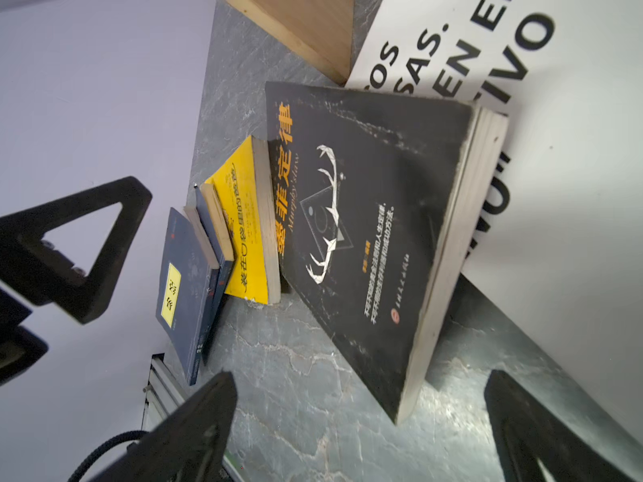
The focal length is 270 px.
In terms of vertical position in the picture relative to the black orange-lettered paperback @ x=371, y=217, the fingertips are further down.
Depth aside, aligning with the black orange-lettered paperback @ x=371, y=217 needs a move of 7 millimeters to the right and 34 millimeters up.
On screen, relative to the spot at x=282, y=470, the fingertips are higher.
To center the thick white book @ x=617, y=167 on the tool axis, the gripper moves 84 millimeters to the right and 66 millimeters up.
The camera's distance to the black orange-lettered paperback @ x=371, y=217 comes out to 132 millimeters.
